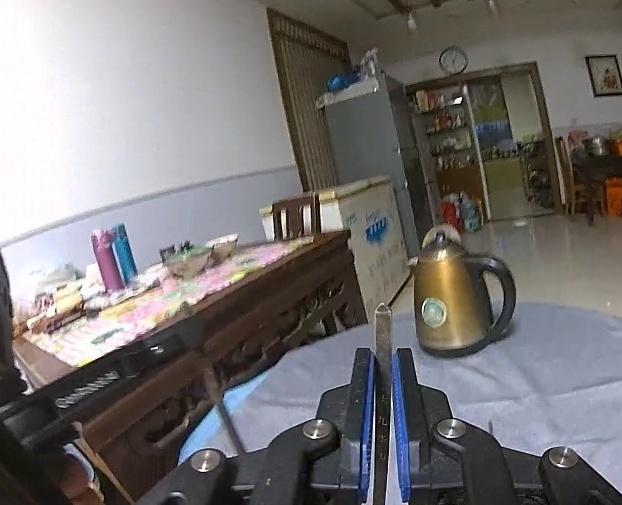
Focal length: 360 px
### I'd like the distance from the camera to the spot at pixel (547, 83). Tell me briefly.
Close to 345cm.

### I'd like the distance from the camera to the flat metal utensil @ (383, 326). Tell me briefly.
Close to 13cm.

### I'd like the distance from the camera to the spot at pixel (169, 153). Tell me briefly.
Close to 181cm.

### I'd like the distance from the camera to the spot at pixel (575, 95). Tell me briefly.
Close to 328cm.

